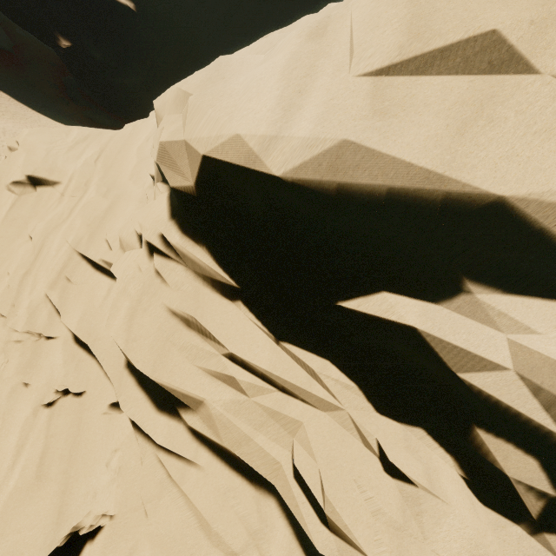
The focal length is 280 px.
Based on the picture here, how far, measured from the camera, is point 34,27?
27000 millimetres

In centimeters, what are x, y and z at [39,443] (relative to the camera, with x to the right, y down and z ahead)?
(-635, 441, 741)

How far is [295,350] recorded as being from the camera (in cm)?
480

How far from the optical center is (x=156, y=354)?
5.60 metres

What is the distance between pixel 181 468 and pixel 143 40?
44.1 metres

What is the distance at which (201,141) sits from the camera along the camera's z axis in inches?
159

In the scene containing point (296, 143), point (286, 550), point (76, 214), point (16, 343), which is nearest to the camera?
point (296, 143)

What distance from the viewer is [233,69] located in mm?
4805

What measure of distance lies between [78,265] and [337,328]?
9421 millimetres

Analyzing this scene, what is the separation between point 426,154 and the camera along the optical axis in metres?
2.69

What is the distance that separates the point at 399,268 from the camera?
3420mm

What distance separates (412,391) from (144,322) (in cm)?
521

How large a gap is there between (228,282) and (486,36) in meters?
4.49

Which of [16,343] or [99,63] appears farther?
[99,63]

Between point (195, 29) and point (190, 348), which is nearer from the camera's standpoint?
point (190, 348)

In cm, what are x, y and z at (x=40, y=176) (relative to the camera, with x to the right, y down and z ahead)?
(-1076, -458, 1259)

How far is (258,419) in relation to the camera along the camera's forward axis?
16.8ft

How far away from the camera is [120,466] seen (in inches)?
289

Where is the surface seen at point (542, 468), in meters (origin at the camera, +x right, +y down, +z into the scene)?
(3.04, 2.19, 3.20)

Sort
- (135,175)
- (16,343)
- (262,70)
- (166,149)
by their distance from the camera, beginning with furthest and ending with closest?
(135,175)
(16,343)
(166,149)
(262,70)

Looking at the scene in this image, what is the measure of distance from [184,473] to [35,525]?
3401 millimetres

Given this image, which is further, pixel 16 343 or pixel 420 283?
pixel 16 343

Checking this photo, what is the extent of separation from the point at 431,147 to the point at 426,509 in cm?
475
